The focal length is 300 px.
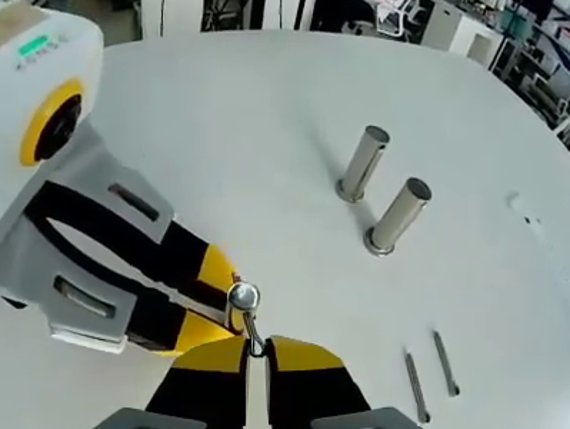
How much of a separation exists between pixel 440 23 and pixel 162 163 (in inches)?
133.68

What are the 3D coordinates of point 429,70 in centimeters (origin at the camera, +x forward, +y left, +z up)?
(52.2, -30.6, 28.6)

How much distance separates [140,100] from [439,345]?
35.9cm

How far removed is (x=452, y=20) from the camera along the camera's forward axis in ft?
7.429

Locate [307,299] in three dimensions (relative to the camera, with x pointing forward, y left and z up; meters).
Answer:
(0.192, -0.016, -0.055)

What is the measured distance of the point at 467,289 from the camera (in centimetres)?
22.1

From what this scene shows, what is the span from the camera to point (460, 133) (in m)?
0.381

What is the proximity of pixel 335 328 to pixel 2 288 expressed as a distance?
179mm

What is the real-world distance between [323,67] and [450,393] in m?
0.420

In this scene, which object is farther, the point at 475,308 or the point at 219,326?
the point at 475,308

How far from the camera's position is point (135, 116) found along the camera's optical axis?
0.879 ft

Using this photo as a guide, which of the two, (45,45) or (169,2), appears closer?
(45,45)

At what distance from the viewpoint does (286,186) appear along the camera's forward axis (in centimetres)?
24.7

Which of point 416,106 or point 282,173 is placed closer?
point 282,173

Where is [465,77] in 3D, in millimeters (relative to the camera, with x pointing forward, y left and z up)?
(574, -439, 311)

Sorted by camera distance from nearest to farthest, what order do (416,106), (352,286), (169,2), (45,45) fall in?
(45,45) < (352,286) < (416,106) < (169,2)

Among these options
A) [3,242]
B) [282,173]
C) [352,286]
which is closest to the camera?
[3,242]

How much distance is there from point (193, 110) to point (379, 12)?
220.5cm

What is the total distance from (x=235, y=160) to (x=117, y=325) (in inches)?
7.15

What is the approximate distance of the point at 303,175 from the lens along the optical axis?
0.850 ft

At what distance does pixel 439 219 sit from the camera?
0.263 metres

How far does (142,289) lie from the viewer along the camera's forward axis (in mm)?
112

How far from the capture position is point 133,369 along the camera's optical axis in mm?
141
